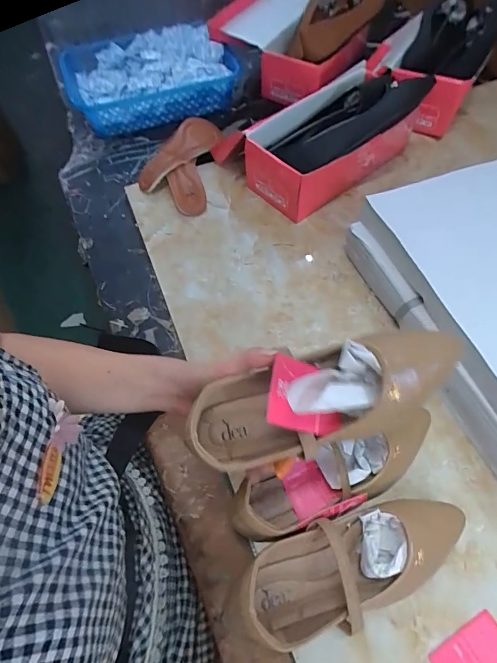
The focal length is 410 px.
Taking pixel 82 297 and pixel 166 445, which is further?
pixel 82 297

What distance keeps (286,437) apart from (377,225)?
12.59 inches

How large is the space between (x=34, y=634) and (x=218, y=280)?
449mm

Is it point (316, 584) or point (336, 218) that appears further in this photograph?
point (336, 218)

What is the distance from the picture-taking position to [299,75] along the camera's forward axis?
0.743 m

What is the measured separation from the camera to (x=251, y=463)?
325mm

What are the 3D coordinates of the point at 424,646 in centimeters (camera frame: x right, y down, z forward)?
(16.3, 29.1, 37.6)

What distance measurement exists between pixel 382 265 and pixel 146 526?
42.1 centimetres

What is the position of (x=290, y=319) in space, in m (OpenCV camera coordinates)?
(0.058, -0.016, 0.561)

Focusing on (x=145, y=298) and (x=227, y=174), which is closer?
(x=145, y=298)

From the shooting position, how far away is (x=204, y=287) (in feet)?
1.944

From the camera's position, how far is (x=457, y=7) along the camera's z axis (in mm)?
797

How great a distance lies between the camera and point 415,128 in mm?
723

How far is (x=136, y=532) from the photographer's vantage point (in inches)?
16.79

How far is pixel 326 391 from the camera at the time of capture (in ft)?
1.024

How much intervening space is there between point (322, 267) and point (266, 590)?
0.423m

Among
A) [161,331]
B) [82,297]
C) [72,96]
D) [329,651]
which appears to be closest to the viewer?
[329,651]

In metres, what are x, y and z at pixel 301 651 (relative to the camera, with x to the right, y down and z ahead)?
(0.049, 0.297, 0.377)

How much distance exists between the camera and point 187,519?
447 millimetres

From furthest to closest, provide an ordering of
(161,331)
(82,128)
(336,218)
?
(82,128) > (336,218) > (161,331)

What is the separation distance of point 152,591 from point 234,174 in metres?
0.604

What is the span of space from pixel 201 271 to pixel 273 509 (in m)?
0.337

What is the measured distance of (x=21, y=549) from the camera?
0.793 feet
